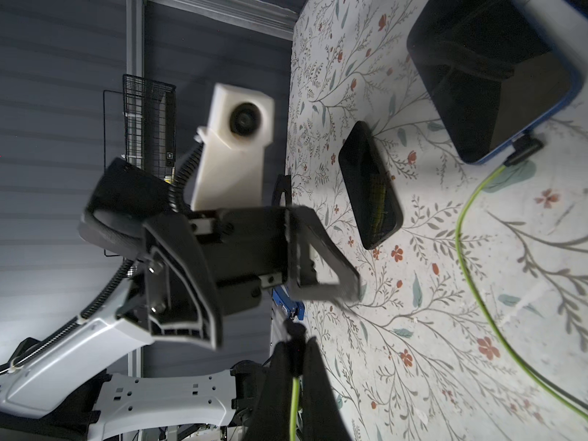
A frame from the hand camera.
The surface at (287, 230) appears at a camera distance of 17.8 cm.
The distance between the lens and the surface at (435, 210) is 21.4 cm.
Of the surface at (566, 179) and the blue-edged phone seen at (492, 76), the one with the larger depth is the blue-edged phone seen at (492, 76).
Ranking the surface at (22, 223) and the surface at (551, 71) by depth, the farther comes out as the surface at (22, 223).
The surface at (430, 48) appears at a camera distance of 21.1 cm.
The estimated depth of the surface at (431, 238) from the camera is 21.8 cm.
